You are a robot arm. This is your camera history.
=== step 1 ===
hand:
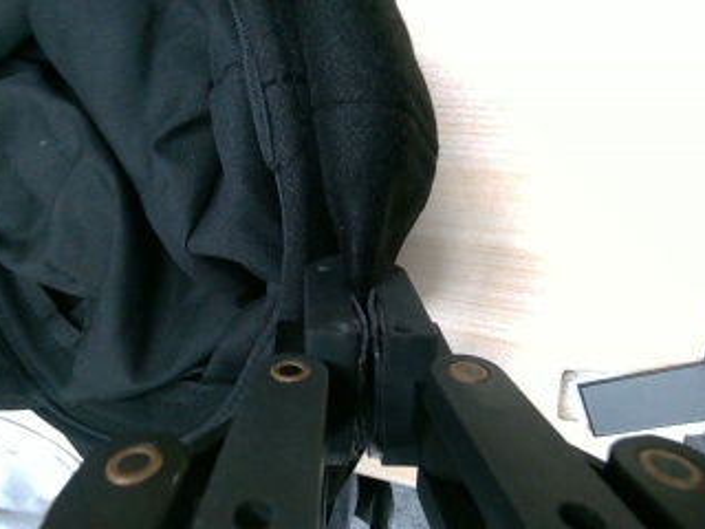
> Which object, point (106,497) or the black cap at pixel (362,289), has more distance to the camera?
black cap at pixel (362,289)
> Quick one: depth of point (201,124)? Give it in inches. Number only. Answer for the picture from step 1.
6.5
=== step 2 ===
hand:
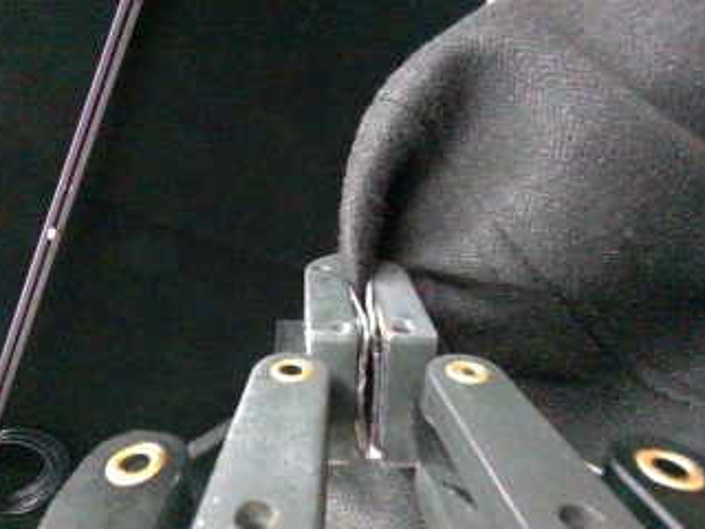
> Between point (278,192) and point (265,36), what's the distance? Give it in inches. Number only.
13.5
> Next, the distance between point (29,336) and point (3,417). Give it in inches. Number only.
9.5
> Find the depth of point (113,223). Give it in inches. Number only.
40.6
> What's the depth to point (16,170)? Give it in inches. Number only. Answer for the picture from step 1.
6.9
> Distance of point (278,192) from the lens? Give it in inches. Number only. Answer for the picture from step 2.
44.9
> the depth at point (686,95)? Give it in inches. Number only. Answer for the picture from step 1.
6.2
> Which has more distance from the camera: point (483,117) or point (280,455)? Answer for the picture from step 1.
point (483,117)
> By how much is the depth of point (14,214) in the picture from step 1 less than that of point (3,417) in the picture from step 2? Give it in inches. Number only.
36.2
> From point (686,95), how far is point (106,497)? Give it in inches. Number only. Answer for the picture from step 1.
7.3
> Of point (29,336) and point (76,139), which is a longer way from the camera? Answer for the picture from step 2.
point (29,336)
